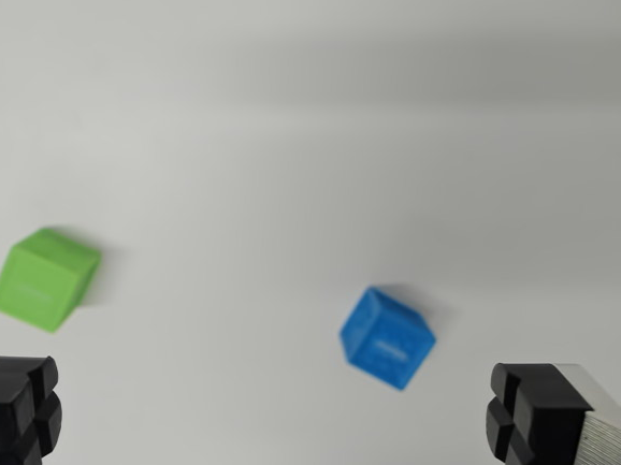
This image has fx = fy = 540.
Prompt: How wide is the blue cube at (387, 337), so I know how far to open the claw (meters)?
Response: ~0.072 m

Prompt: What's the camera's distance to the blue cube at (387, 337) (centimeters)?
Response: ~43.4 cm

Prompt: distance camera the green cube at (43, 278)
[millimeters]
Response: ~410 mm

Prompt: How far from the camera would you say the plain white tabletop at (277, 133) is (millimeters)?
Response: ~443 mm

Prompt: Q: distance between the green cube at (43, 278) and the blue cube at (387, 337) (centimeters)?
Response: ~26.8 cm

